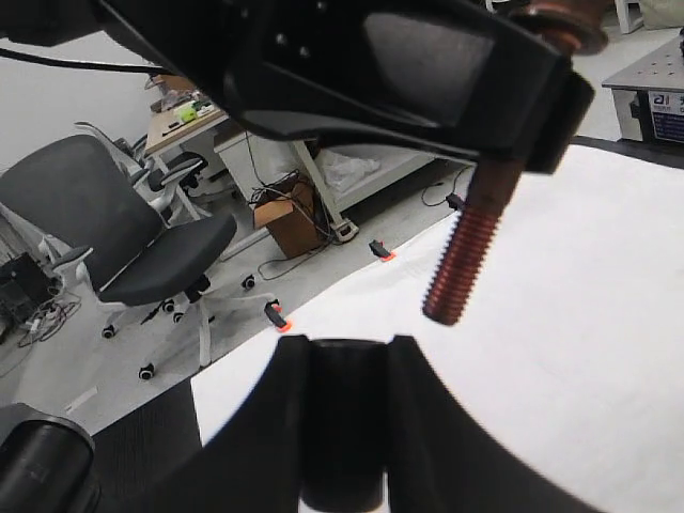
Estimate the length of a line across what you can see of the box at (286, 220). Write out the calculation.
Physical span ≈ 28.3 cm
Endpoints: (281, 195), (294, 257)
Span in pixels = √((294 - 281)² + (257 - 195)²) = 63 px
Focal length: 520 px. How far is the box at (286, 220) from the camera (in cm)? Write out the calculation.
Depth = focal length · physical span / span in pixels = 520 · 28.3 / 63 = 233.6 cm
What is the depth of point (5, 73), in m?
3.093
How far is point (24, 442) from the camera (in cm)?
37.6
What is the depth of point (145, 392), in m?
2.030
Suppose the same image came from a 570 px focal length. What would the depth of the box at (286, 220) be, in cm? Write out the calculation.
Depth = focal length · physical span / span in pixels = 570 · 28.3 / 63 = 256.0 cm
